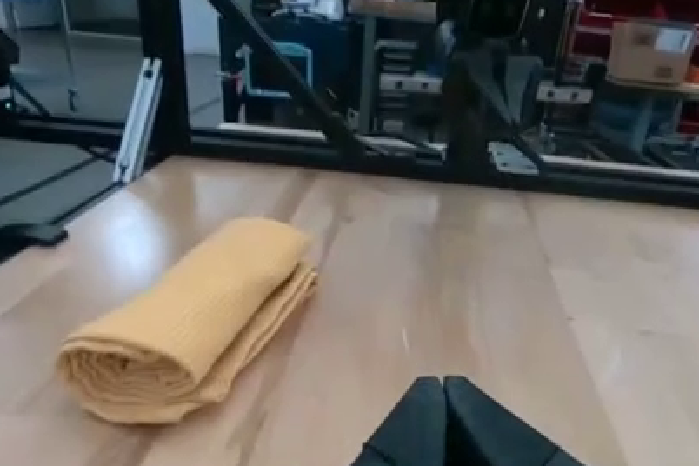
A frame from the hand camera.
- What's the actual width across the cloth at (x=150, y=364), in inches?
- 2.7 inches
